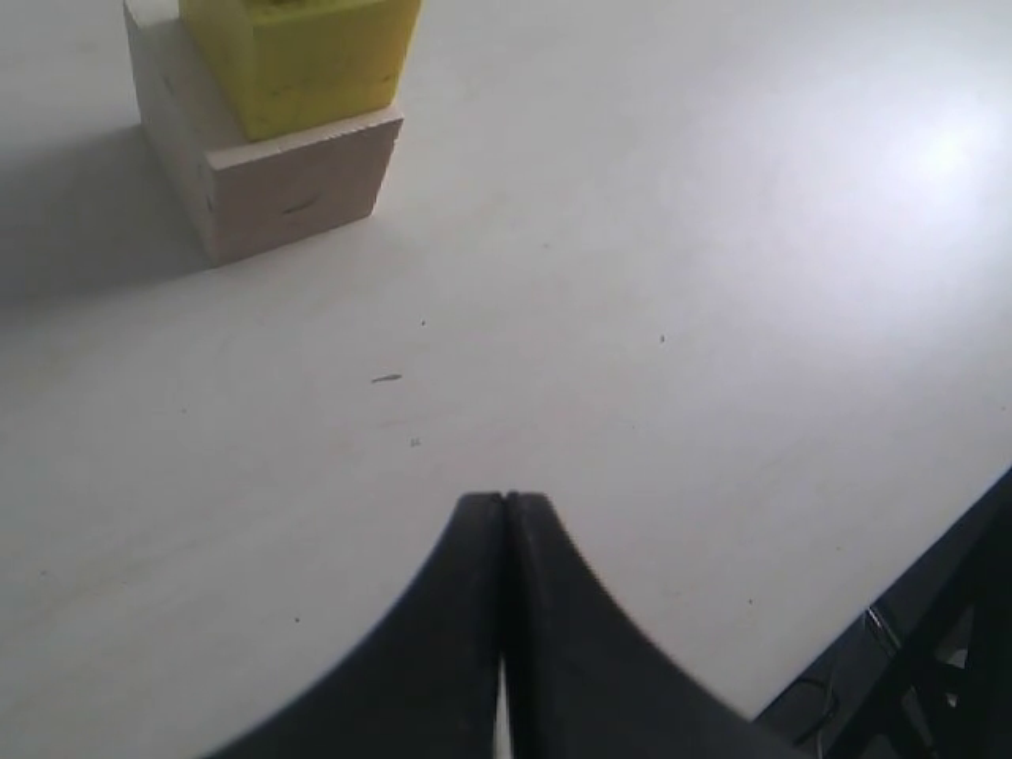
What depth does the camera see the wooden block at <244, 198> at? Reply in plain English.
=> It's about 31.0cm away.
